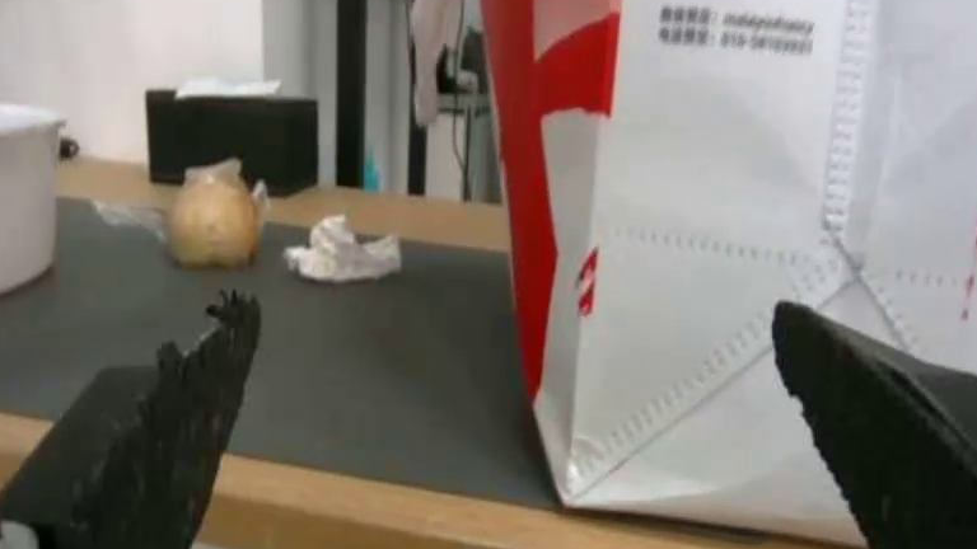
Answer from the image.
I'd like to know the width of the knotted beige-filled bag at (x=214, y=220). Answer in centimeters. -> Around 8.2 cm, I'd say.
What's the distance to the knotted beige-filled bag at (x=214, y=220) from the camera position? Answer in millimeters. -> Roughly 536 mm from the viewpoint.
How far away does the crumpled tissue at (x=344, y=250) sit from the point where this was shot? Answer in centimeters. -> 53.3 cm, roughly.
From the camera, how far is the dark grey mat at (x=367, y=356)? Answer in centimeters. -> Looks like 40.8 cm.
